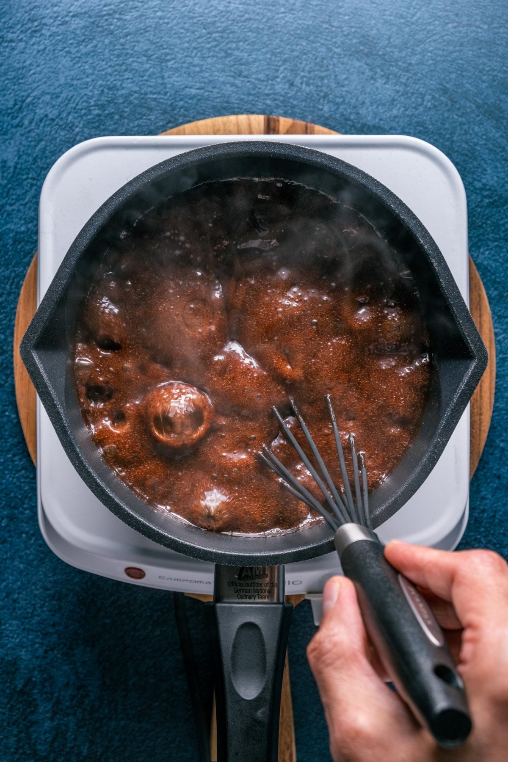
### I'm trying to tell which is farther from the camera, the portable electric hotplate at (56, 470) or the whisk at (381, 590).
the portable electric hotplate

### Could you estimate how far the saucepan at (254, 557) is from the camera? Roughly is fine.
40 cm

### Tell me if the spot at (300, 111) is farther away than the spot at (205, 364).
yes

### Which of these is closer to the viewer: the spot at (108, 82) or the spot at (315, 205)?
the spot at (315, 205)

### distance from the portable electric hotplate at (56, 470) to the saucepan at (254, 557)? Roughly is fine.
13 cm

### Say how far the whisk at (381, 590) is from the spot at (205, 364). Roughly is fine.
14 cm

